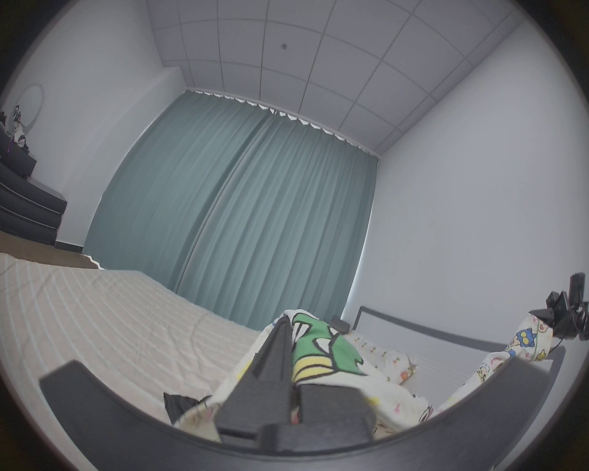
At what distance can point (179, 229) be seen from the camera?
140.2 centimetres

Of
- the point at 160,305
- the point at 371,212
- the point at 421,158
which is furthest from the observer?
the point at 371,212

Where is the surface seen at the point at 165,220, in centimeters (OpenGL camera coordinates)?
(-134.0, 15.1, -139.0)

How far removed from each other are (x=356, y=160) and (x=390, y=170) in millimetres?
497

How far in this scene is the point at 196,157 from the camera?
5.163 feet

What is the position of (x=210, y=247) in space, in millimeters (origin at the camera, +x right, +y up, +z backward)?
(-798, -125, -1428)

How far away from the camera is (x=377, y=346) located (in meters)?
0.81

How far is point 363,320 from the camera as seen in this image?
1167 mm

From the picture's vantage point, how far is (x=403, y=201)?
4.262 feet

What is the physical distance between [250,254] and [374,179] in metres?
1.88

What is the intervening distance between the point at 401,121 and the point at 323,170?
1176 millimetres

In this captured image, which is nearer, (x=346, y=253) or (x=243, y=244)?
(x=243, y=244)

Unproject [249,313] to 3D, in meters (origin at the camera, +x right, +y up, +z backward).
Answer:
(-0.417, -0.744, -1.386)

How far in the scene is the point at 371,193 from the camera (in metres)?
1.93

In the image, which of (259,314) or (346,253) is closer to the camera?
(259,314)

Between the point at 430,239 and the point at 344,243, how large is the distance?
935 mm

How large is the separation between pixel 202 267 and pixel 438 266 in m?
1.86

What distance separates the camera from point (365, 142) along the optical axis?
76.85 inches

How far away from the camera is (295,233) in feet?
5.31

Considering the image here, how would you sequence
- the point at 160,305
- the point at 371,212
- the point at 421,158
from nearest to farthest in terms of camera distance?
1. the point at 160,305
2. the point at 421,158
3. the point at 371,212

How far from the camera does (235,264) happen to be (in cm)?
145.5

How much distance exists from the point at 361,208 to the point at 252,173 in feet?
4.44

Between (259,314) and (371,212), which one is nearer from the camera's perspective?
(259,314)
